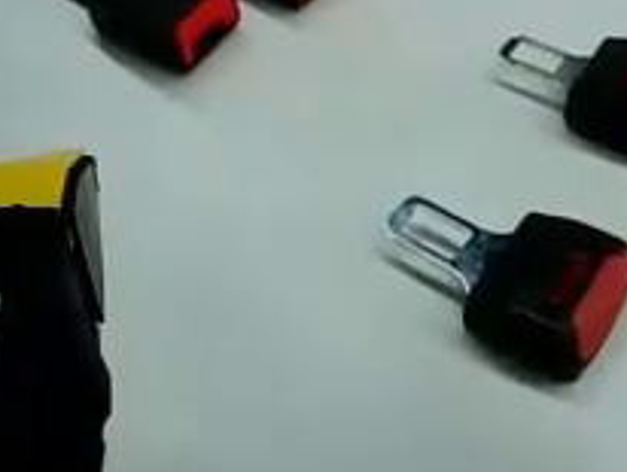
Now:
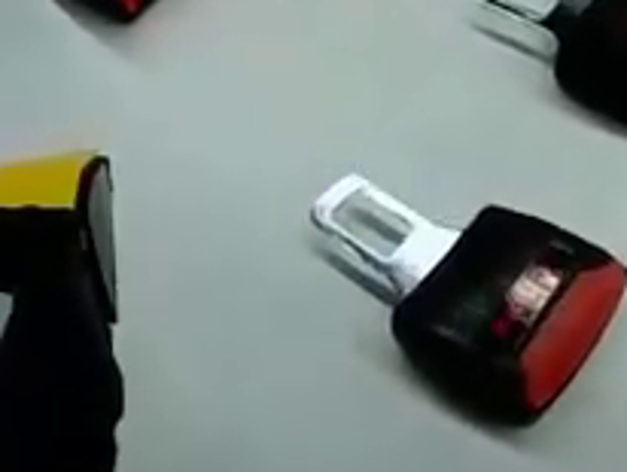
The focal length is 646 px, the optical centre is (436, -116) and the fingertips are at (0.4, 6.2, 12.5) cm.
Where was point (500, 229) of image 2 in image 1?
[542, 229]
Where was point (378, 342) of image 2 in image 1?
[447, 330]
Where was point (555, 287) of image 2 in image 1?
[591, 268]
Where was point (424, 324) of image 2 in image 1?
[496, 302]
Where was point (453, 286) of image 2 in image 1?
[508, 278]
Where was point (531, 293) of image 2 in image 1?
[574, 273]
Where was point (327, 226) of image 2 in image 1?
[397, 240]
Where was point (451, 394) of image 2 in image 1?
[510, 367]
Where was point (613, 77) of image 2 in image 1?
[612, 118]
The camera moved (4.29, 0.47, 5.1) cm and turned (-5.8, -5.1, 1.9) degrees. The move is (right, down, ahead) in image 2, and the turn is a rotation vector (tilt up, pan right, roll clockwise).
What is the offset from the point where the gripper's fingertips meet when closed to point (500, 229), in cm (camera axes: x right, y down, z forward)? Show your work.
Same point in image 1: (542, 229)
Lens distortion: too large to triangulate
Estimated depth ~ 15.4 cm
Right of the camera ~ 1.7 cm
Down from the camera ~ 9.2 cm
Offset = (right, down, depth) - fingertips = (1.7, 9.2, 15.4) - (0.4, 6.2, 12.5) = (1.3, 3.0, 2.9) cm
Between the fingers? no
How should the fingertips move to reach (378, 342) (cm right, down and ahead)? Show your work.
Same point in image 1: (447, 330)
Lens distortion: too large to triangulate
Estimated depth ~ 15.3 cm
Right of the camera ~ -1.7 cm
Down from the camera ~ 13.4 cm
Offset = (right, down, depth) - fingertips = (-1.7, 13.4, 15.3) - (0.4, 6.2, 12.5) = (-2.1, 7.2, 2.8) cm
Between the fingers? no
